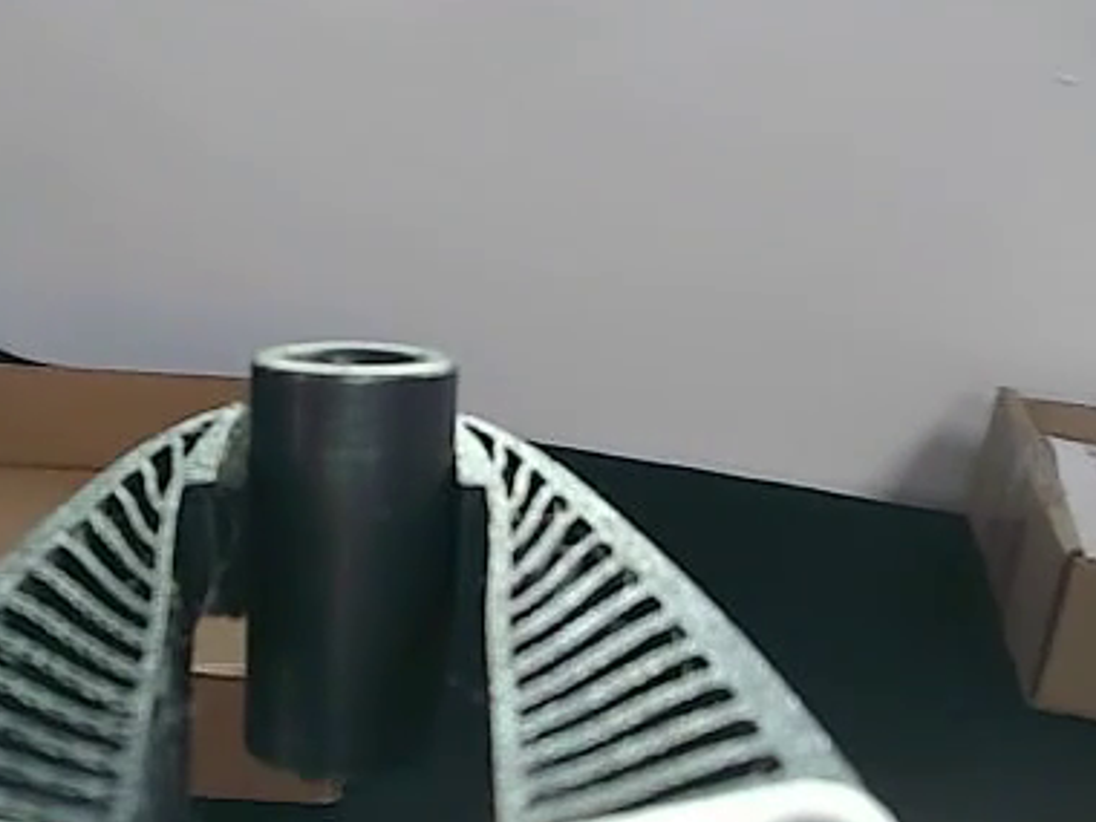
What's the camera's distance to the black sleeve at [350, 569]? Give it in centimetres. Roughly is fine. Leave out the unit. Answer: 12
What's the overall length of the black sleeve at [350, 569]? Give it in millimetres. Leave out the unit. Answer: 41
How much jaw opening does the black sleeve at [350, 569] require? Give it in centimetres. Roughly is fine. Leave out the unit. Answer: 2
